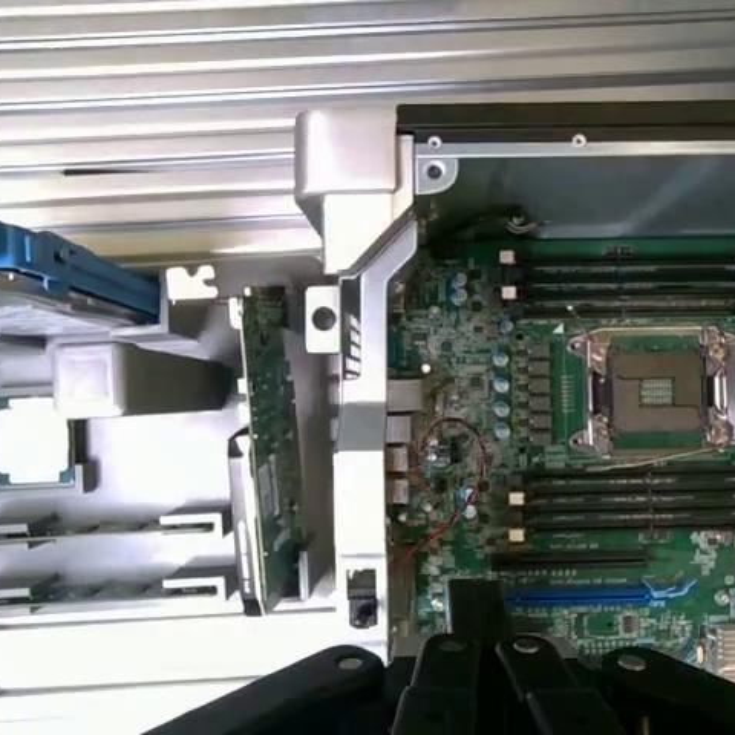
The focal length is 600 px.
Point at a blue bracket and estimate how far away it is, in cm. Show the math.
Pixel: (48, 277)
Endpoints: (55, 295), (72, 244)
Size in pixels = sqrt((72 - 55)^2 + (295 - 244)^2) = 54 px
Actual size ≈ 2.3 cm
Distance = focal length * actual size / size in pixels = 600 * 2.3 / 54 = 25.6 cm
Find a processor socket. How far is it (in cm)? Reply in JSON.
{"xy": [653, 392], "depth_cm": 35.3}
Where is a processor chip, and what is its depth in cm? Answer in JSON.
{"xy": [32, 443], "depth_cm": 34.9}
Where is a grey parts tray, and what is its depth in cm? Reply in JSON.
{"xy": [155, 461], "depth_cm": 36.3}
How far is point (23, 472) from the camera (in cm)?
34.9
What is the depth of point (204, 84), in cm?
38.2
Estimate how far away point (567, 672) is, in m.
0.10
